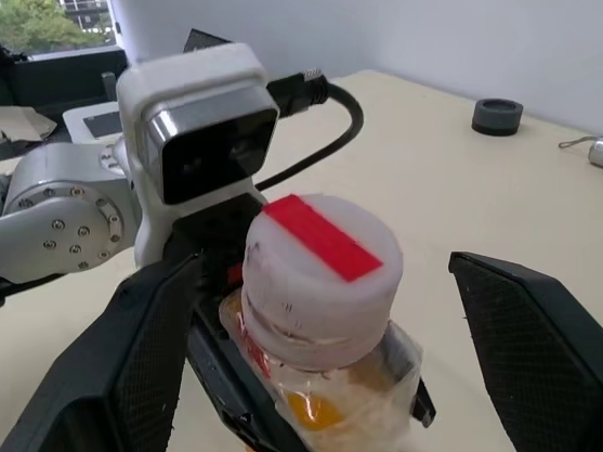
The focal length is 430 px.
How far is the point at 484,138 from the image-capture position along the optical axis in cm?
61.8

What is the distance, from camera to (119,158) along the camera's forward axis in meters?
0.220

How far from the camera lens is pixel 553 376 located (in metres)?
0.069

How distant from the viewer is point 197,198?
174 mm

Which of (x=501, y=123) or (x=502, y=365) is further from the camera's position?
(x=501, y=123)

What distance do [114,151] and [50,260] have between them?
0.067 metres

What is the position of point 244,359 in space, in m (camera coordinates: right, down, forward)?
(-0.017, 0.040, 0.127)

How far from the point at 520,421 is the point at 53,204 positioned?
211mm

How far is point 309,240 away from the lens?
107 mm

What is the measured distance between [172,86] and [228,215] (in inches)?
2.64

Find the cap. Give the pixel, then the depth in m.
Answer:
(314, 265), 0.101 m

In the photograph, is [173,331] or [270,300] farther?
[270,300]

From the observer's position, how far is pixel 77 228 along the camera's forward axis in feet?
0.701

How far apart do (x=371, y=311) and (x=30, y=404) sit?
0.229 ft

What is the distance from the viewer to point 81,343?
64 mm

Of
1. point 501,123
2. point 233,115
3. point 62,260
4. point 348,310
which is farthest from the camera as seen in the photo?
point 501,123

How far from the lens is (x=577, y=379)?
0.064 meters

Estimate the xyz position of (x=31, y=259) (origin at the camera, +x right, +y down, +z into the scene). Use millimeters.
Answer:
(-138, 17, 211)
